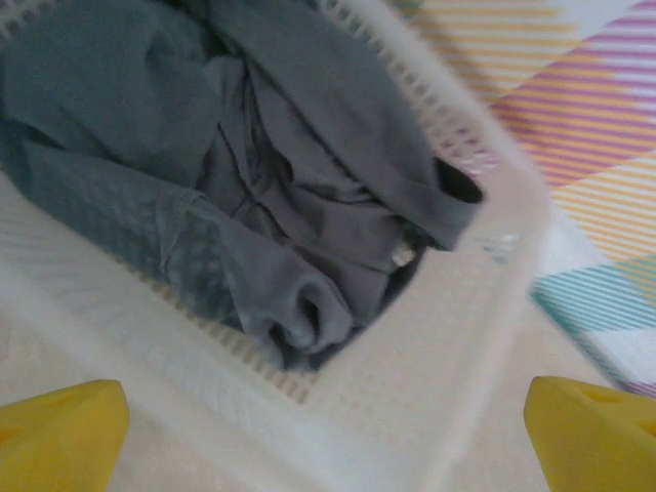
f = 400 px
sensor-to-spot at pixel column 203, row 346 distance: 10.1 in
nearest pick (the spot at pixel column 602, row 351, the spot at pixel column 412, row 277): the spot at pixel column 412, row 277
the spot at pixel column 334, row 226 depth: 9.8 in
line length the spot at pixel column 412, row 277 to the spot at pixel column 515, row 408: 6.7 in
